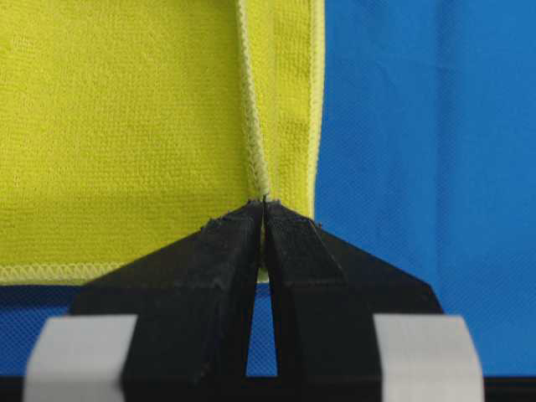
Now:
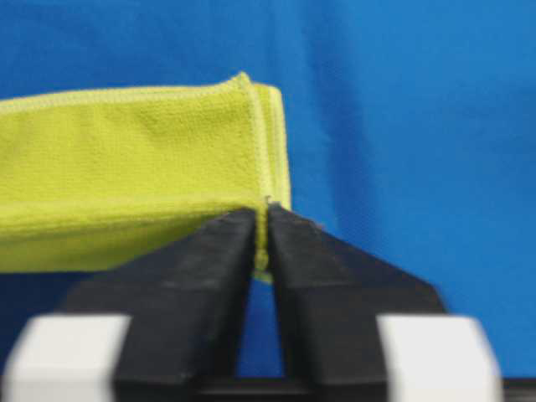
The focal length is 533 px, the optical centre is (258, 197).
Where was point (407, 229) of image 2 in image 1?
out of view
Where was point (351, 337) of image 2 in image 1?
on the gripper
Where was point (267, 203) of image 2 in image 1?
moved
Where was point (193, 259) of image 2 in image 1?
on the gripper
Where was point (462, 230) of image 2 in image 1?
out of view
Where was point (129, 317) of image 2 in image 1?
on the gripper
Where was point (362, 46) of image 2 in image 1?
out of view
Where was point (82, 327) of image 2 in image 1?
moved
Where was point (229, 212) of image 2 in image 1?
moved
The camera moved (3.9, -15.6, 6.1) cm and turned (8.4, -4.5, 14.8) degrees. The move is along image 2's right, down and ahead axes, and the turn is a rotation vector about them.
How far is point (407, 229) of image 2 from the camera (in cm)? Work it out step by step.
Same point in image 1: out of view, so can't triangulate
Depth by eye ≈ 19.0 cm
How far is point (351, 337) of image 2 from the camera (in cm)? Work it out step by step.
Same point in image 1: it moves with the camera, so can't triangulate
Depth by eye ≈ 8.8 cm
